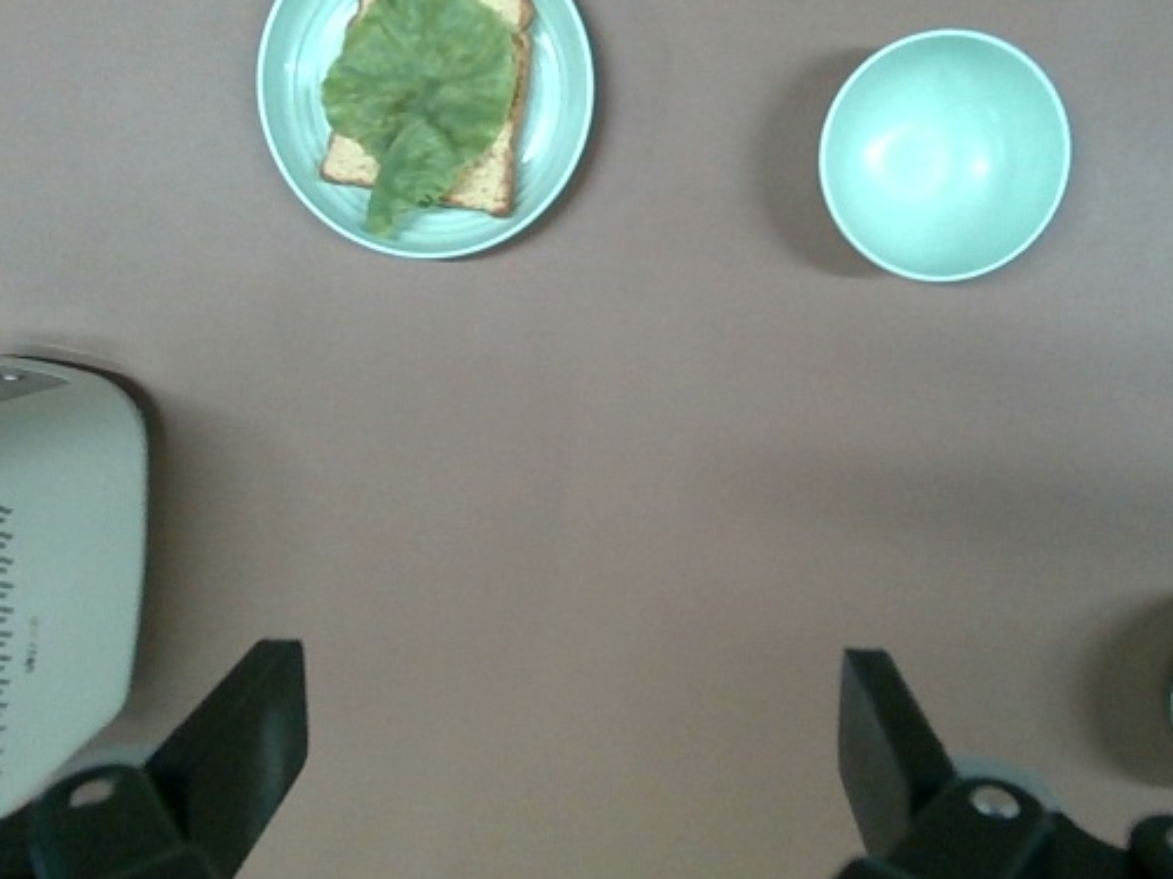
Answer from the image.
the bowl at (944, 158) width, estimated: 13.4 cm
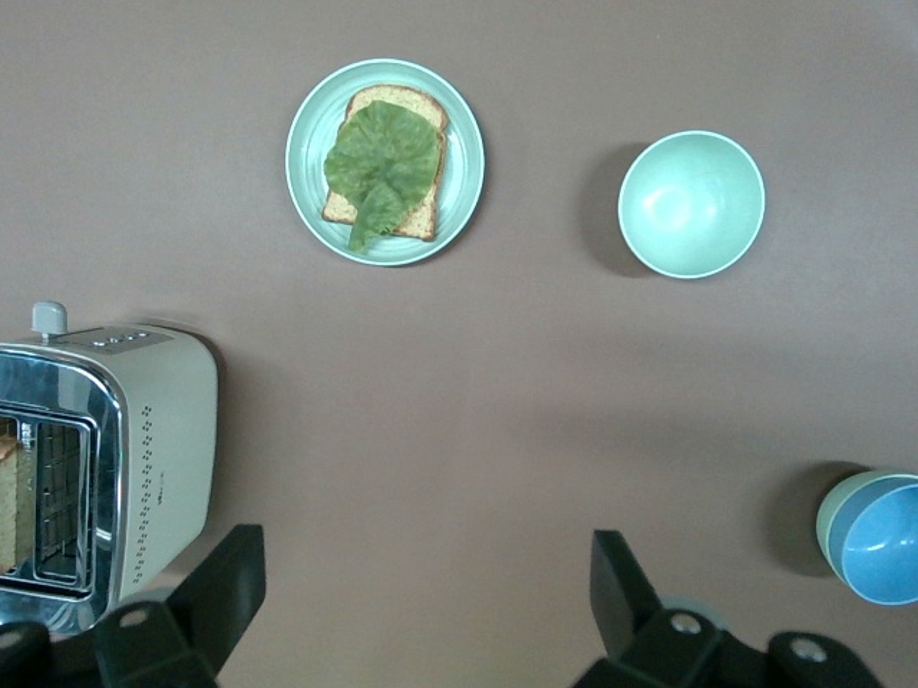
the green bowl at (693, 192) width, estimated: 13.3 cm
